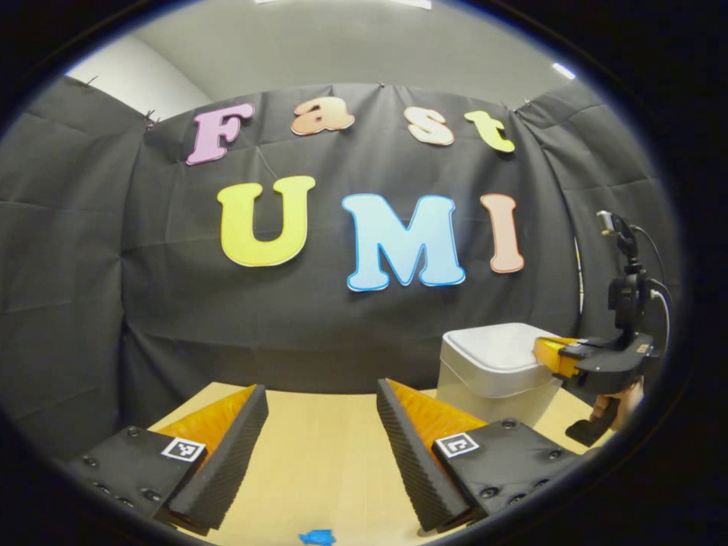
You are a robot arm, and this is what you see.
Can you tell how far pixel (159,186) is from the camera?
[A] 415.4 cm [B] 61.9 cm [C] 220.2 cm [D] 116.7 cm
B
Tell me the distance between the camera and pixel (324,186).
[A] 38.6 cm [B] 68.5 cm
B
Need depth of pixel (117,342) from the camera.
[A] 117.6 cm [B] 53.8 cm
B
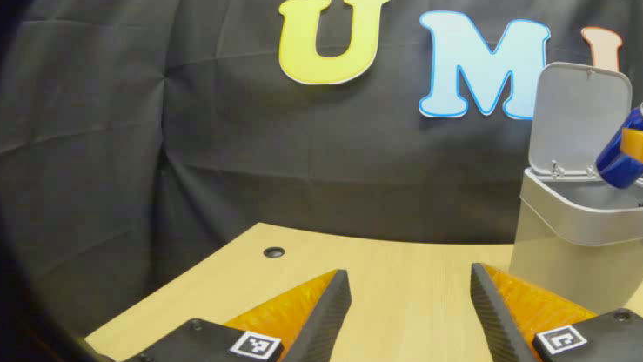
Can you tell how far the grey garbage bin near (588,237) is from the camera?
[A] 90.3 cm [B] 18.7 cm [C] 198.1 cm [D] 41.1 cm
B
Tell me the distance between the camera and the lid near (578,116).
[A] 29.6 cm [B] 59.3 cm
A
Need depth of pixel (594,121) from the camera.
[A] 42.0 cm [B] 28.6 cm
B
